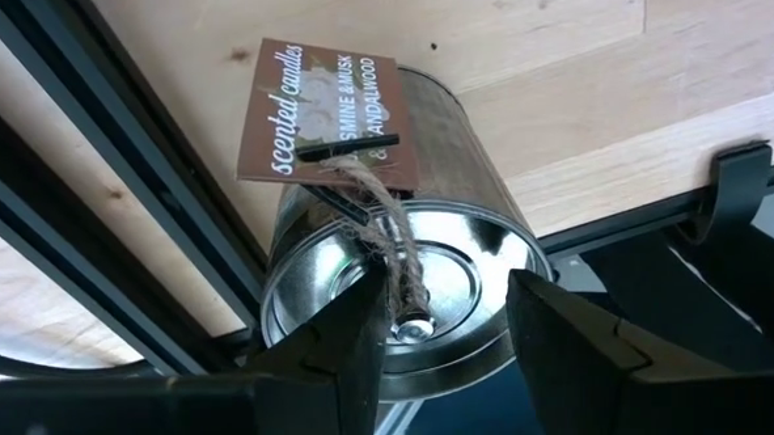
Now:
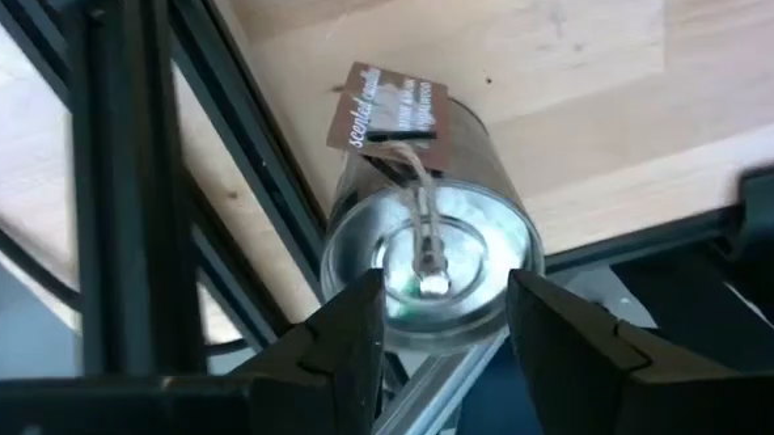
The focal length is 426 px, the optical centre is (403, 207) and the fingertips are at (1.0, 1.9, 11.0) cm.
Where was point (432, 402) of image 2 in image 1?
[381, 428]
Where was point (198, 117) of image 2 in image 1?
[39, 96]
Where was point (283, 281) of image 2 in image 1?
[192, 293]
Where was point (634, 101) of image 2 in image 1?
[607, 72]
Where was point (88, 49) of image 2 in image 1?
out of view
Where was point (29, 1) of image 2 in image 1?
out of view
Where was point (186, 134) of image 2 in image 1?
[28, 121]
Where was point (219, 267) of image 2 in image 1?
[100, 282]
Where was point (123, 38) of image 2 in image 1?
out of view
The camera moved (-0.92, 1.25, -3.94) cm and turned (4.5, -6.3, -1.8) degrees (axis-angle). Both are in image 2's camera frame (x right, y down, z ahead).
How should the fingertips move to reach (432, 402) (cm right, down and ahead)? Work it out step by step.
In image 1: (381, 428)
Lens distortion: small
Without the rotation = (381, 428) rotated by (-4.5, 6.3, 1.8) degrees = (420, 472)
Parallax in y = 472 - 402 = 70 px
Pixels from centre = 472 - 207 = 265 px
Depth = (focal length · move down - pixels from centre · move ahead) / parallax = (426 · 1.25 - 265 · (-3.94)) / 70 = (532.5 - (-1044.1)) / 70 = 1576.6 / 70 = 22.5 cm
Right of the camera ≈ 1.6 cm
Down from the camera ≈ 10.4 cm
Offset = (right, down, depth) - fingertips = (1.6, 10.4, 22.5) - (1.0, 1.9, 11.0) = (0.6, 8.5, 11.5) cm
If I closed now, would that point be between the fingertips? no
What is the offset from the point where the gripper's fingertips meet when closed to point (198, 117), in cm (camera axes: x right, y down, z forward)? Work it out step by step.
In image 1: (39, 96)
Lens distortion: small
Without the rotation = (39, 96) rotated by (-4.5, 6.3, 1.8) degrees = (121, 129)
Parallax in x = 121 - 198 = -77 px
Pixels from centre = 121 - 403 = -282 px
Depth = (focal length · move right - pixels from centre · move ahead) / parallax = (426 · (-0.92) - (-282) · (-3.94)) / (-77) = (-391.92 - 1111.08) / (-77) = -1503 / (-77) = 19.5 cm
Right of the camera = (x - centre x) · depth / focal length = (198 - 403) · 19.5 / 426 = -9.4 cm
Down from the camera = (y - centre y) · depth / focal length = (117 - 207) · 19.5 / 426 = -4.1 cm
Offset = (right, down, depth) - fingertips = (-9.4, -4.1, 19.5) - (1.0, 1.9, 11.0) = (-10.4, -6.0, 8.5) cm
If I closed now, would that point be between the fingertips? no
